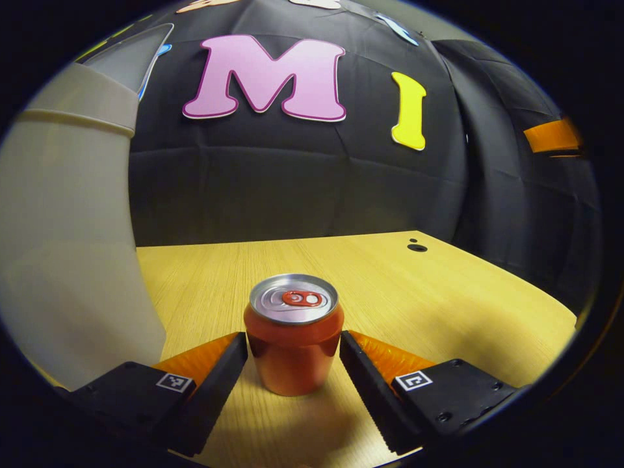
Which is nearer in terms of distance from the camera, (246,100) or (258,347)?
(258,347)

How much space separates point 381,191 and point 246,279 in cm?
43.1

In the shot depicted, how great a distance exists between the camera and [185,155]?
0.344m

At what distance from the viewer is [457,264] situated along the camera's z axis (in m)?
0.431

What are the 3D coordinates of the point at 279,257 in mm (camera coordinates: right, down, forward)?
(-68, 57, 435)

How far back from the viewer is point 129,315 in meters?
0.116

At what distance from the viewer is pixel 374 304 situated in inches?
11.40

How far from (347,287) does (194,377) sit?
29.3 centimetres

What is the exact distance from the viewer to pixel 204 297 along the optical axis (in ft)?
0.911

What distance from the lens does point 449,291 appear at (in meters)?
0.314

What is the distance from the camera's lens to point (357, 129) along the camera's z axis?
1.437 ft

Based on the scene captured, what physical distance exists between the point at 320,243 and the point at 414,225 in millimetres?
360

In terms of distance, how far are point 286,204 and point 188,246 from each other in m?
0.275

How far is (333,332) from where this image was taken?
11.4 centimetres

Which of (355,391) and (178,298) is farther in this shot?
(178,298)

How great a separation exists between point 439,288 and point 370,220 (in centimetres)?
31.1

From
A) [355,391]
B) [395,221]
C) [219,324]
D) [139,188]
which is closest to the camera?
[355,391]

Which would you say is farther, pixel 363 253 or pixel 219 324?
pixel 363 253

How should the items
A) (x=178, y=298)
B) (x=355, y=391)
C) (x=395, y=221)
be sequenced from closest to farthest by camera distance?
(x=355, y=391) < (x=178, y=298) < (x=395, y=221)

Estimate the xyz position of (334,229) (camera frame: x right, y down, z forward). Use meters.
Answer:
(0.061, -0.015, 0.559)

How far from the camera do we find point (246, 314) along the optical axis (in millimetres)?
119

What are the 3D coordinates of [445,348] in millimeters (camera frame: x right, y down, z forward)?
(179, 163, 187)

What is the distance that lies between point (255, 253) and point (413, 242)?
1.451ft
